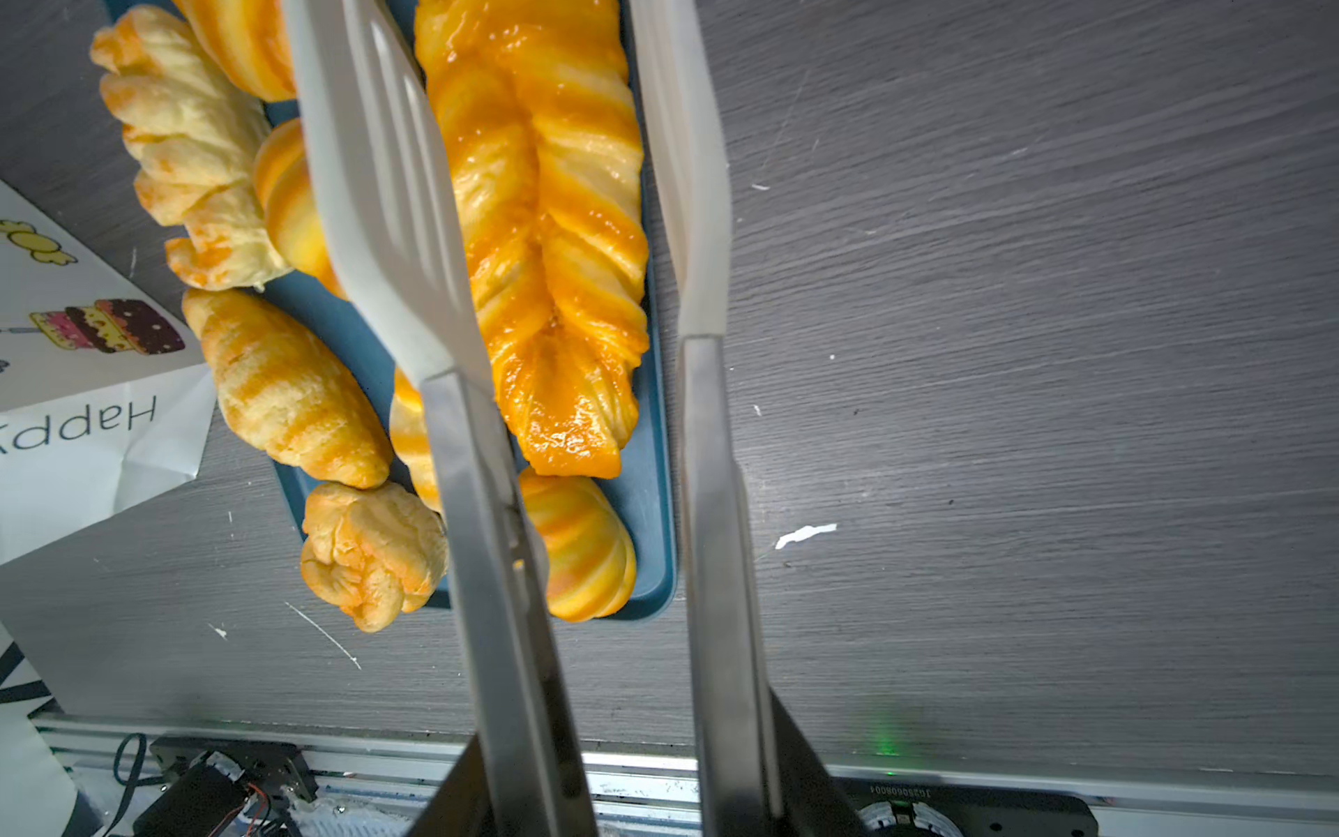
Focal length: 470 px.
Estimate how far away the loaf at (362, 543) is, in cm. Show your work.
Physical size ≈ 8.6 cm
Edges: (307, 501), (429, 595)
Size in pixels = √((429 − 307)² + (595 − 501)²) = 154 px
Distance from the camera = focal length × physical size / size in pixels = 470 × 8.6 / 154 = 26.2 cm
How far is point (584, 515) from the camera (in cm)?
24.7
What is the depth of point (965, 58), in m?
0.18
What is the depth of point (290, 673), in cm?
40.9
